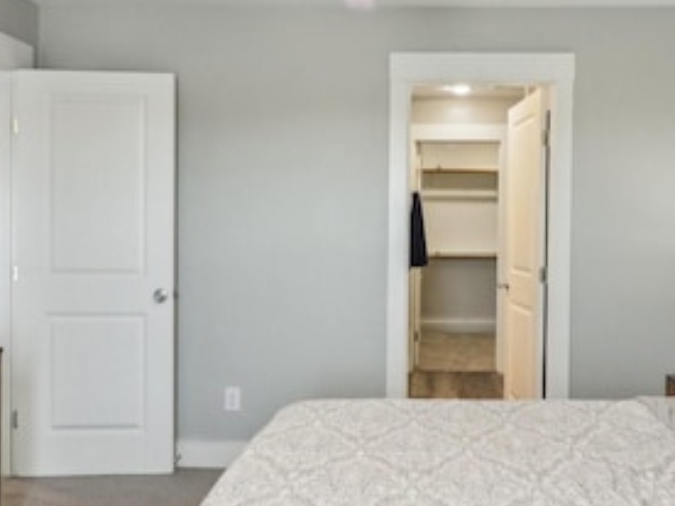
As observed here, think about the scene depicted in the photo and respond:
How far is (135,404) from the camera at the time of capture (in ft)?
12.3

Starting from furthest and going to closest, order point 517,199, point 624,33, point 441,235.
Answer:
point 441,235, point 517,199, point 624,33

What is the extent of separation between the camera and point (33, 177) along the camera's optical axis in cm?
373

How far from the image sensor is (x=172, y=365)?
12.2 feet

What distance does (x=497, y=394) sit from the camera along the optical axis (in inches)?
210

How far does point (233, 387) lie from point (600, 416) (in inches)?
85.6

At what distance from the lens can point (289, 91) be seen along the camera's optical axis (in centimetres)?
372

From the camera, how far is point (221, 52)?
12.4ft

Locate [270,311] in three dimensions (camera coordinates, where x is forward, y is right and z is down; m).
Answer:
(3.79, -0.34, 0.32)

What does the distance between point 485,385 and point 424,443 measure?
151 inches

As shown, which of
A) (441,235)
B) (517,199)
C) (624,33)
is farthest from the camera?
(441,235)

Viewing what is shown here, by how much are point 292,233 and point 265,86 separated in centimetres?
80

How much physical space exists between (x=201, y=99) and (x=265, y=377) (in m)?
1.55

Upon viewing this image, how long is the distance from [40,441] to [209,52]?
87.3 inches

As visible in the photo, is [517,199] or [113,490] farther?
[517,199]

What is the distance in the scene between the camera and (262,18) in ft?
12.2

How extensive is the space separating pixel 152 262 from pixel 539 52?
2.31 metres

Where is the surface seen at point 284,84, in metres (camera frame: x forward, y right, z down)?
(3.72, -0.26, -0.91)

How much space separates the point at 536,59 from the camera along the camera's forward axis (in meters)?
3.45

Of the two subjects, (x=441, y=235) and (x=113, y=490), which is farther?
(x=441, y=235)

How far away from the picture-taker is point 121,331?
3.73 meters

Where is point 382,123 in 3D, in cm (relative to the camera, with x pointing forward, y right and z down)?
(364, 26, -70)

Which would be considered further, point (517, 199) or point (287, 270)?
point (517, 199)
